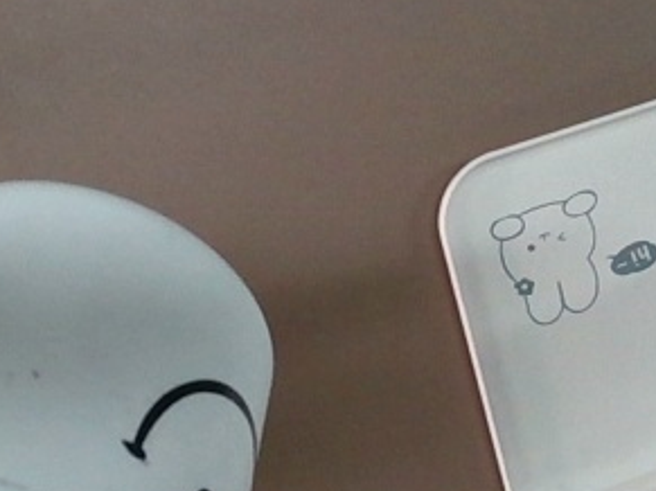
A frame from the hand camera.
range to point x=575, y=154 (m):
0.47
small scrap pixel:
No small scrap in this image
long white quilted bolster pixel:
No long white quilted bolster in view
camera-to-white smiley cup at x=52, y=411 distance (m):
0.12
